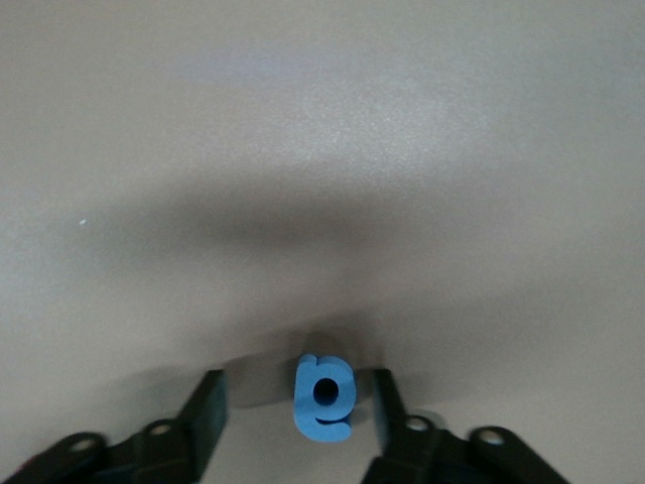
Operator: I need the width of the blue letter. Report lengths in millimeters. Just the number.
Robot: 23
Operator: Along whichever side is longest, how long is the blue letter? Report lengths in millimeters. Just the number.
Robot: 33
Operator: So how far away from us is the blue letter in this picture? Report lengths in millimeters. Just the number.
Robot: 154
